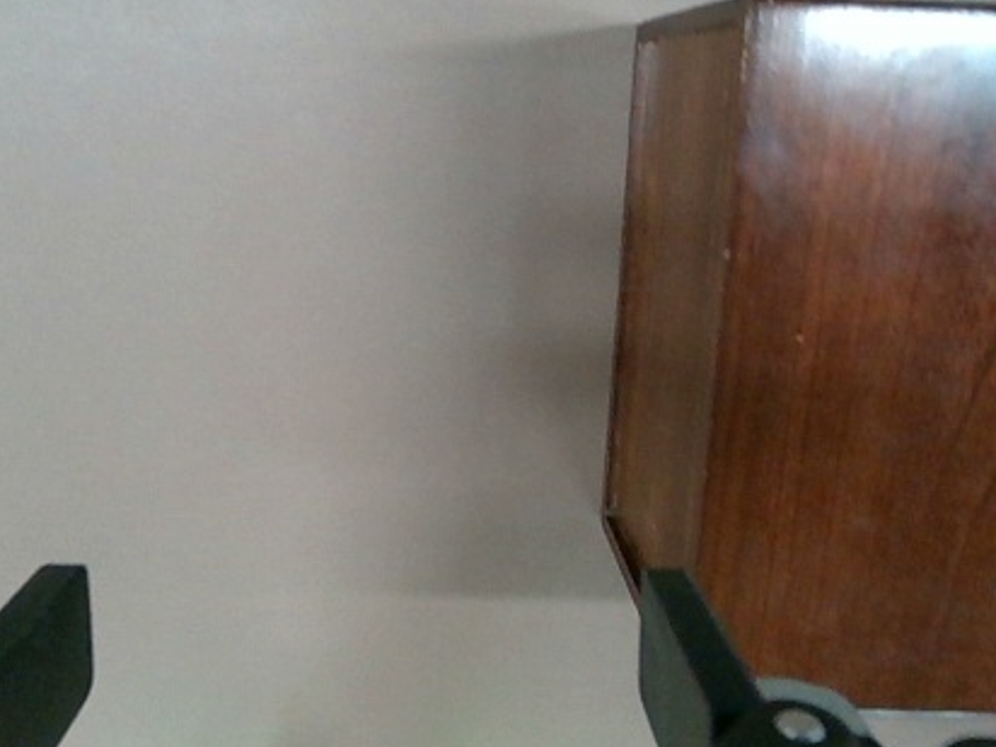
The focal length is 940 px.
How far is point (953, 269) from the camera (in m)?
0.421
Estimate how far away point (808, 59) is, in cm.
40.4
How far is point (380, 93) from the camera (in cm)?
61.6
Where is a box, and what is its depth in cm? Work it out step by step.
Pixel: (924, 354)
Opposite edges: (891, 706), (921, 5)
Span in the image = √((921 - 891)² + (706 - 5)²) = 702 px
Actual span ≈ 33.6 cm
Depth = focal length × actual span / span in the image = 940 × 33.6 / 702 = 45.0 cm
